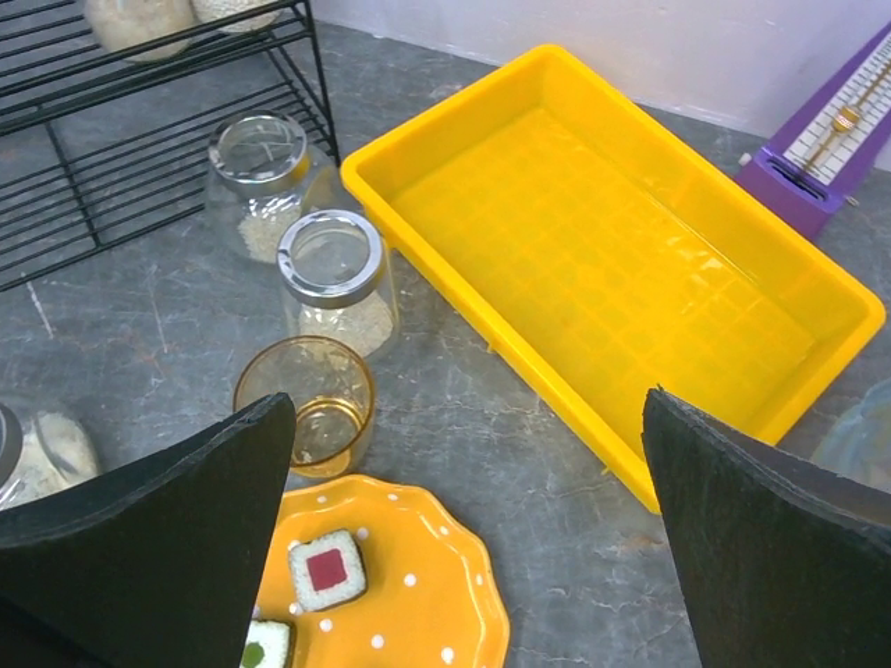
[request] Give me the position of the metal-rimmed jar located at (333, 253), taking the gripper's closed fingertip point as the reference, in centimeters along the camera axes (x right, y down, z forward).
[reply] -8.8, -7.0, 24.1
